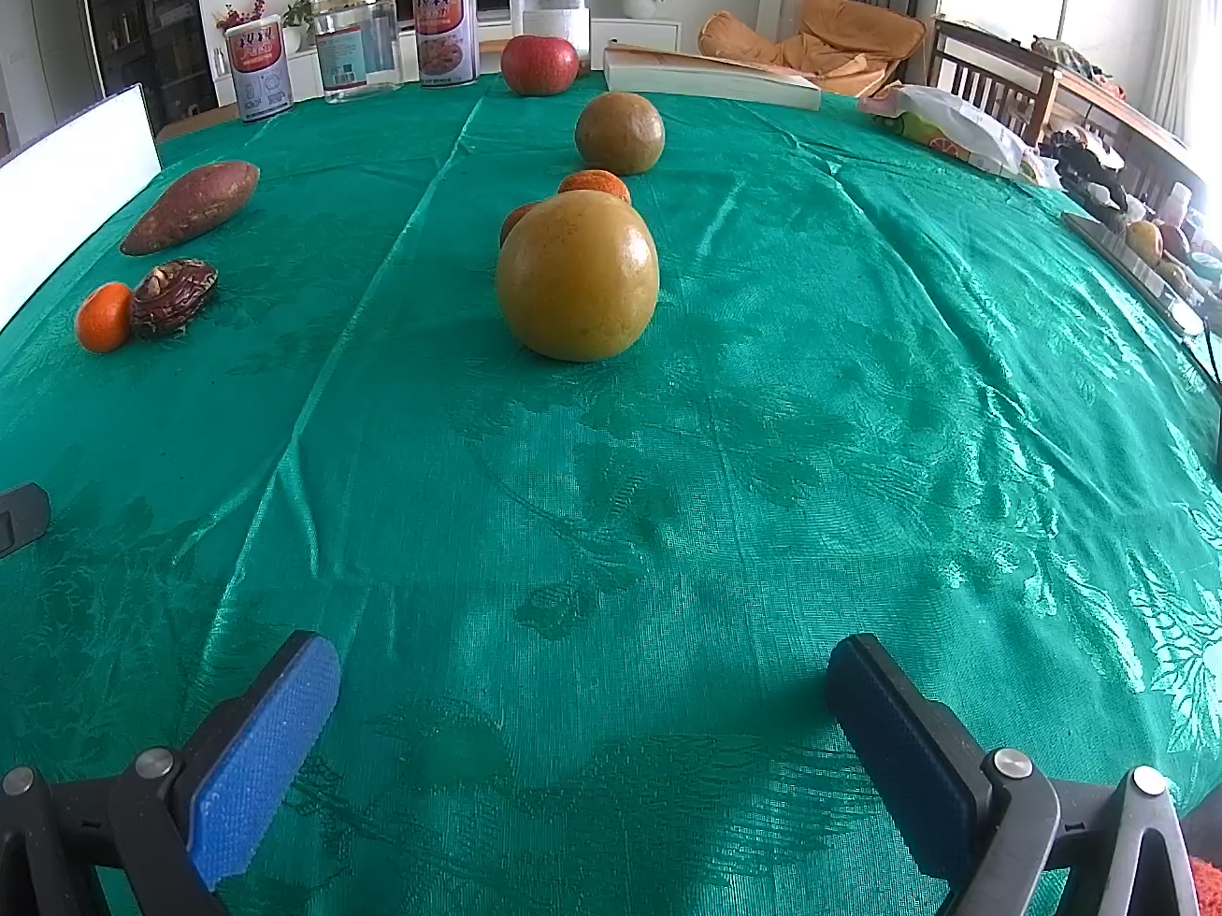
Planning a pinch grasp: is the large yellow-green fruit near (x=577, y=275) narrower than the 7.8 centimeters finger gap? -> yes
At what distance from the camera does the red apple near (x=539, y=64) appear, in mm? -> Roughly 396 millimeters.
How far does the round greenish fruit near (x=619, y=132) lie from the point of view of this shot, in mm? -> I'd estimate 262 millimeters.
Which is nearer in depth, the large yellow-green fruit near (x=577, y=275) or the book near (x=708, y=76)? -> That's the large yellow-green fruit.
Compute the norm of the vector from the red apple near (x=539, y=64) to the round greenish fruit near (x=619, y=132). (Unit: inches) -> roughly 8.7 inches
